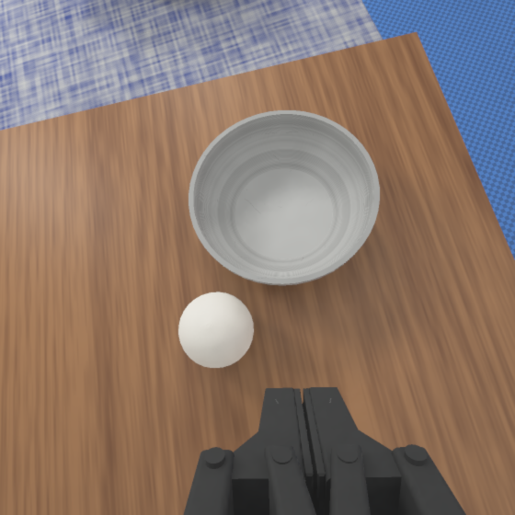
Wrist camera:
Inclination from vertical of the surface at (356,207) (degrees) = 38
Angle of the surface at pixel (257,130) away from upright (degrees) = 16
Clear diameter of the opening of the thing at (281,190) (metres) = 0.098
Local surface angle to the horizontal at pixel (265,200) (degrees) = 0
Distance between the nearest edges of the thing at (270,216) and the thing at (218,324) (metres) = 0.012
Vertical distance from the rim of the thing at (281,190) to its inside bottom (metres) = 0.029
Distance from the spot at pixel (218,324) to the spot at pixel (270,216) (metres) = 0.080
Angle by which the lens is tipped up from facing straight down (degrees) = 17
